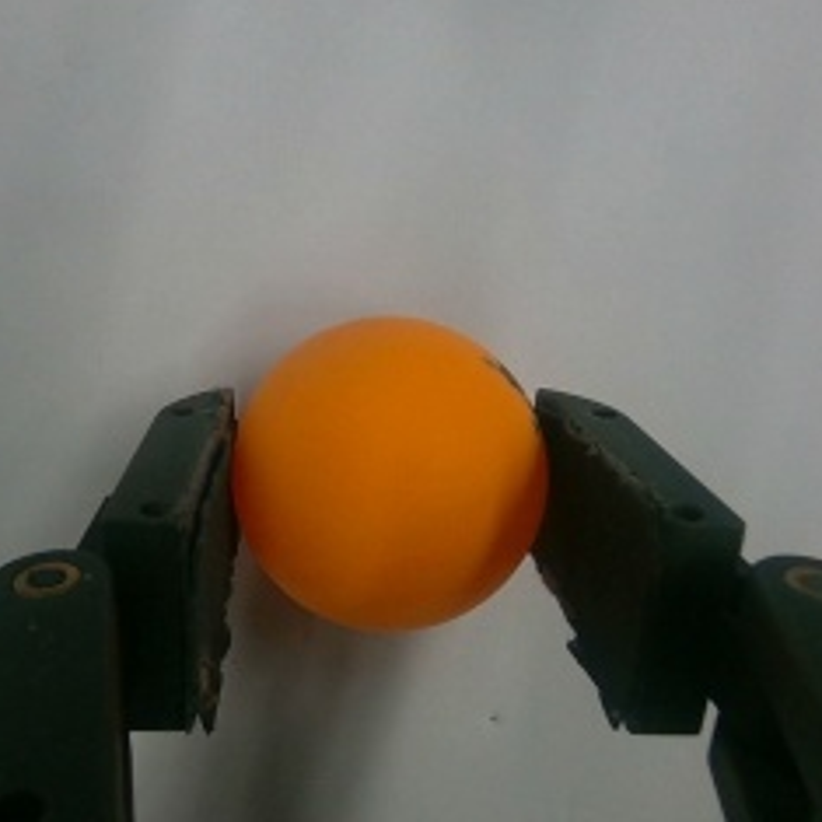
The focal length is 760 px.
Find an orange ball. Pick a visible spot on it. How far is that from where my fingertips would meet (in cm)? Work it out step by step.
Where the fingertips would meet: pixel (383, 453), depth ≈ 11.4 cm
Orange ball: pixel (386, 473), depth ≈ 7.7 cm
Ahead = object depth − fingertip depth = 7.7 − 11.4 = -3.7 cm
Right of the fingertips ≈ -0.3 cm
Down from the fingertips ≈ 0.0 cm
Distance = √(ahead² + right² + down²) = √((-3.7)² + (-0.3)² + 0.0²) = 3.7 cm
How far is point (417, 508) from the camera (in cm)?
7.7
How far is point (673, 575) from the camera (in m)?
0.068
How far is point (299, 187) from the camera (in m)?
0.123
